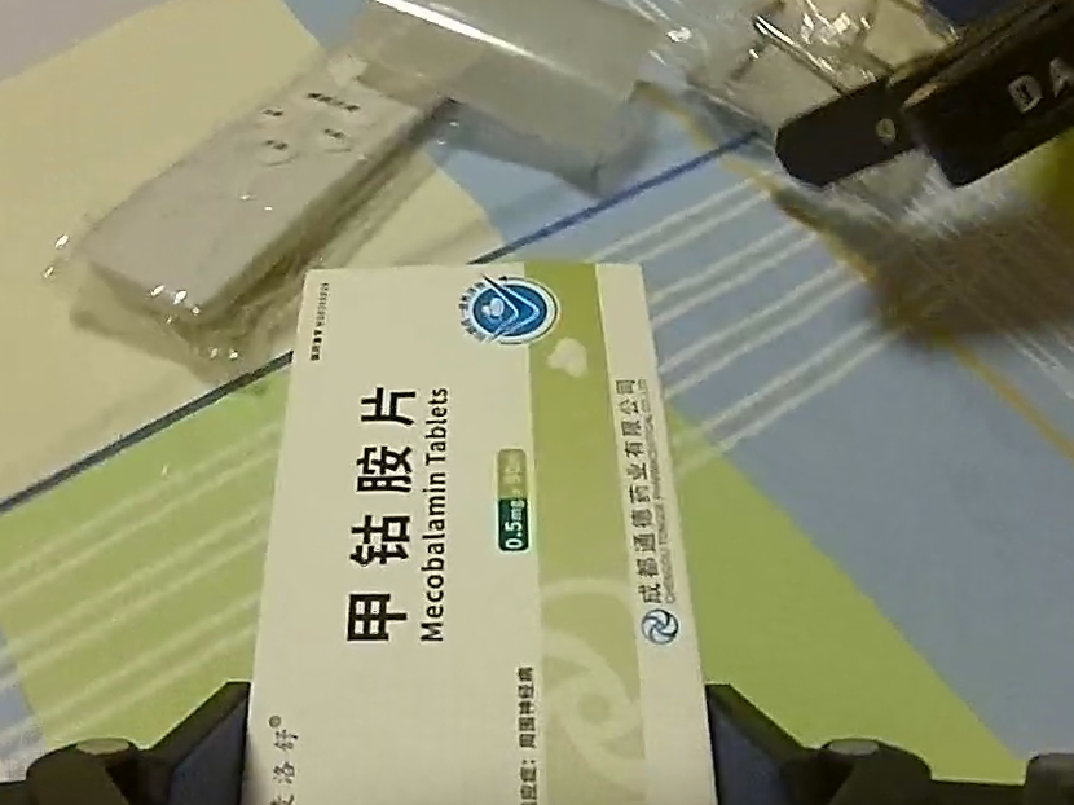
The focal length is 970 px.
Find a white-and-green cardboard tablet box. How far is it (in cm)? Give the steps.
Pixel: (487, 548)
Opposite edges: (263, 577), (683, 564)
Span in pixels = sqrt((683 - 263)^2 + (577 - 564)^2) = 420 px
True span ≈ 6.6 cm
Depth = focal length * true span / span in pixels = 970 * 6.6 / 420 = 15.2 cm
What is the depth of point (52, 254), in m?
0.23
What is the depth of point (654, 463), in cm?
16.0
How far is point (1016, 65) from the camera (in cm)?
14.9
